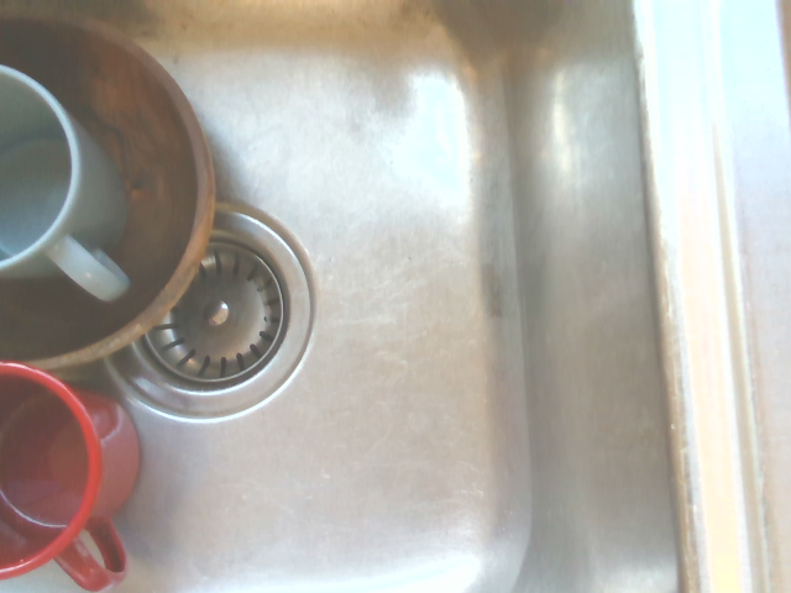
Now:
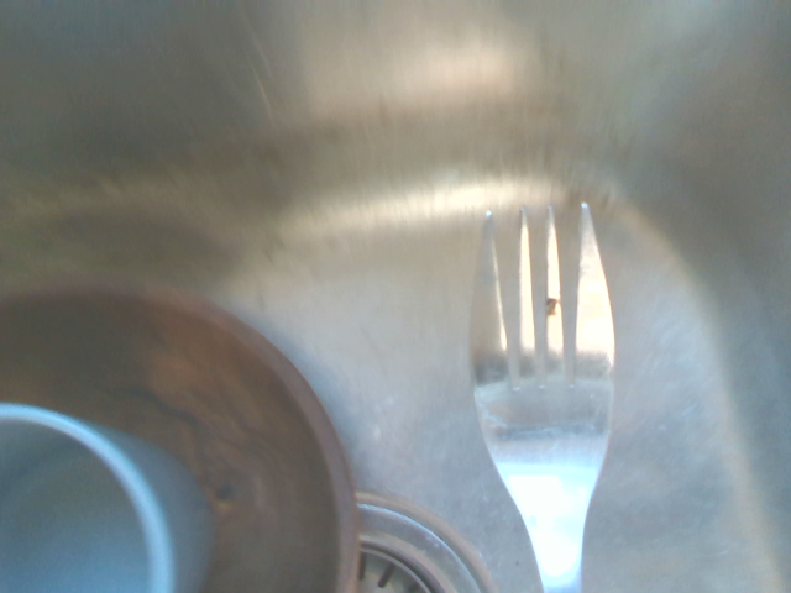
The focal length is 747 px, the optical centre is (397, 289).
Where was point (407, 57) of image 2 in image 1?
out of view
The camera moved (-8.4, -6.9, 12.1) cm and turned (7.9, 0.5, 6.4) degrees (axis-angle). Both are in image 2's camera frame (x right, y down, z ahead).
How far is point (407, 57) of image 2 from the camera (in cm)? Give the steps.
In image 1: out of view, so can't triangulate
Depth by eye ≈ 18.9 cm
